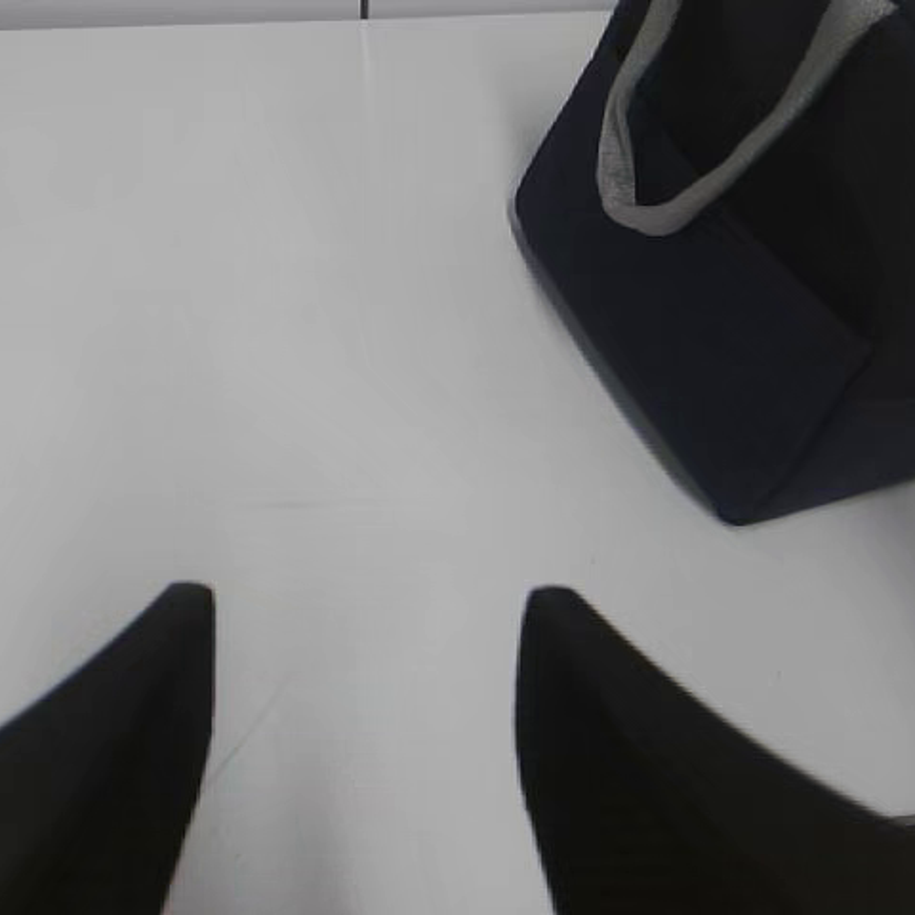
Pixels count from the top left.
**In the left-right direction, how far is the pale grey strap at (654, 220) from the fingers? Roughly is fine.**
12 centimetres right or so.

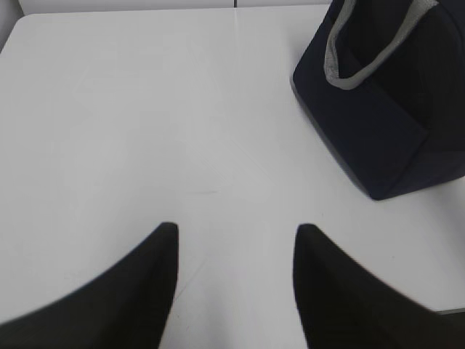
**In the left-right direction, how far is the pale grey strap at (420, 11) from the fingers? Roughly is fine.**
16 centimetres right or so.

